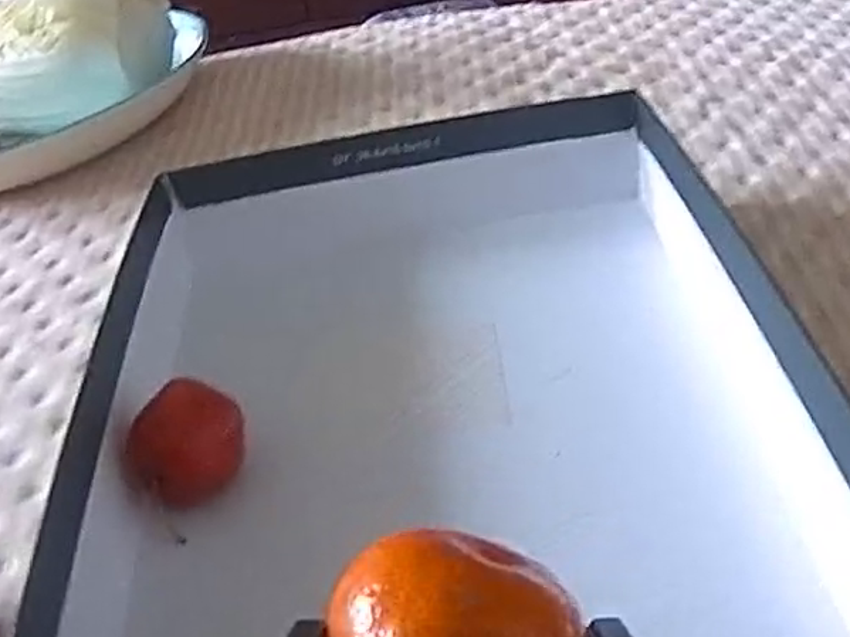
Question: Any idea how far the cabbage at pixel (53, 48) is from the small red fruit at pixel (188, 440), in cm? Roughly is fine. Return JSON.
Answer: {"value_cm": 29}

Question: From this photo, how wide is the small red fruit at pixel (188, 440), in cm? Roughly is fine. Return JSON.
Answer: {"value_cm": 3}

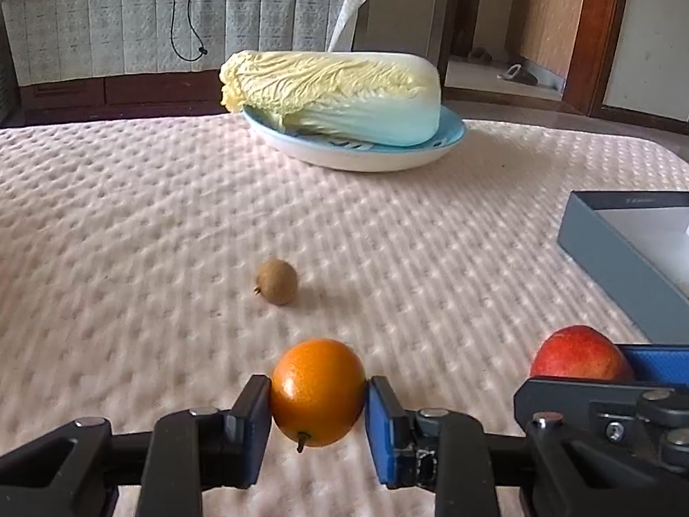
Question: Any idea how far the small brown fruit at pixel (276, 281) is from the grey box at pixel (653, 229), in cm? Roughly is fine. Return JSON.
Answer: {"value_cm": 32}

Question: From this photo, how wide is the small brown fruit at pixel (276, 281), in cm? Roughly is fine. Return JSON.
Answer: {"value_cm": 2}

